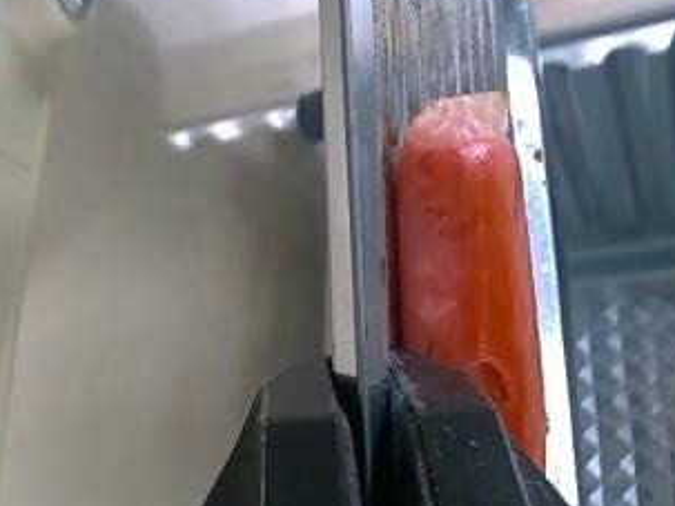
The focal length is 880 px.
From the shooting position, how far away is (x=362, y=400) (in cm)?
8.1

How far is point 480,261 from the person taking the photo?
4.33 inches

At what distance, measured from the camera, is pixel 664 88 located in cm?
30.4

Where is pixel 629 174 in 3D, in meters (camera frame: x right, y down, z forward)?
(0.119, -0.031, 0.367)

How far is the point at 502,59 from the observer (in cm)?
23.3

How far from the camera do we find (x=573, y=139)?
1.115 feet

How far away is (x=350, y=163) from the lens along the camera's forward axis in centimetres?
9.3

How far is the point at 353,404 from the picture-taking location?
8.2 cm

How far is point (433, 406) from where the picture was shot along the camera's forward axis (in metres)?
0.077

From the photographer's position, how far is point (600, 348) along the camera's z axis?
0.411 meters
